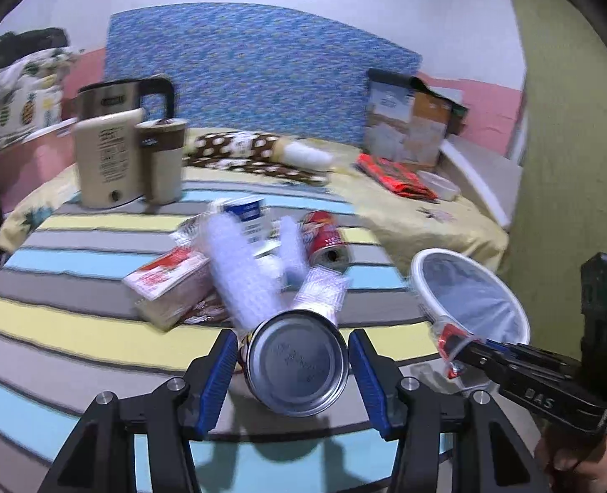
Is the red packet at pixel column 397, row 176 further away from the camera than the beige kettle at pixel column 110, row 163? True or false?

True.

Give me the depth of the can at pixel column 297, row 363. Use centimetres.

Around 11.5 centimetres.

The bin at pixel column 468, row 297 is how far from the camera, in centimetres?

42.1 centimetres, roughly.

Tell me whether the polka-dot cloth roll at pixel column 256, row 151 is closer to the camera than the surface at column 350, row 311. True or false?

False.

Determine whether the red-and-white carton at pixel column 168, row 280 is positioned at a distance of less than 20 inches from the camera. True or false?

True.

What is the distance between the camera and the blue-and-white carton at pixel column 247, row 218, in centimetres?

Roughly 27.2 centimetres.

